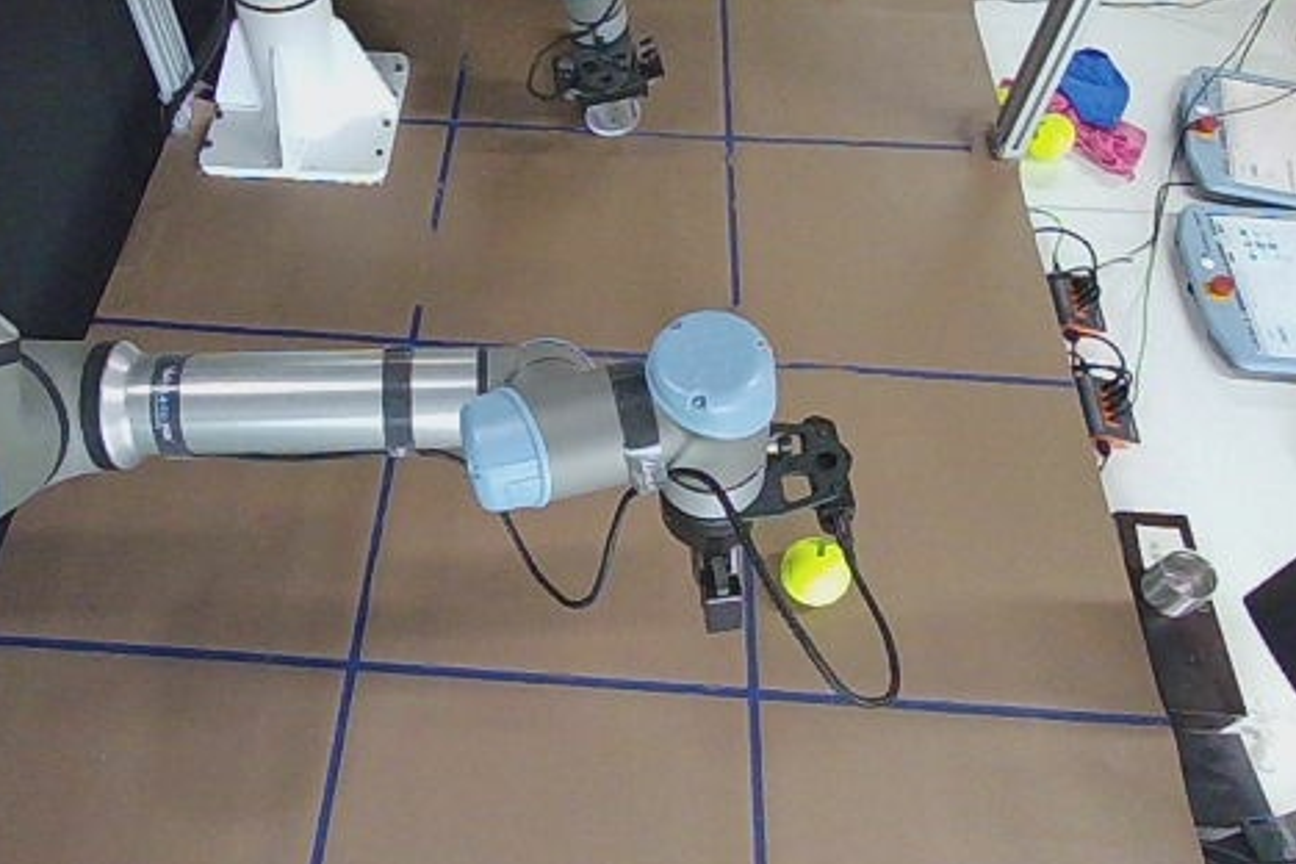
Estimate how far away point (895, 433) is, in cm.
117.7
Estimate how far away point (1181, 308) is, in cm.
141.4
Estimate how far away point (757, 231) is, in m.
1.359
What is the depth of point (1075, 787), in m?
0.953
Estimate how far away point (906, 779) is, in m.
0.958
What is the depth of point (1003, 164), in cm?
141.7
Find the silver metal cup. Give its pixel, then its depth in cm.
(1175, 582), 107.8 cm
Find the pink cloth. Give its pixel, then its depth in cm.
(1120, 148), 157.1 cm
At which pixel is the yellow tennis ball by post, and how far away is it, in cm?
(1053, 134), 154.6 cm
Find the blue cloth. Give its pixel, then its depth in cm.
(1095, 87), 166.1 cm
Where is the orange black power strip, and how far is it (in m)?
(1106, 394), 1.287 m
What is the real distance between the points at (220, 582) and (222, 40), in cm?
74.0
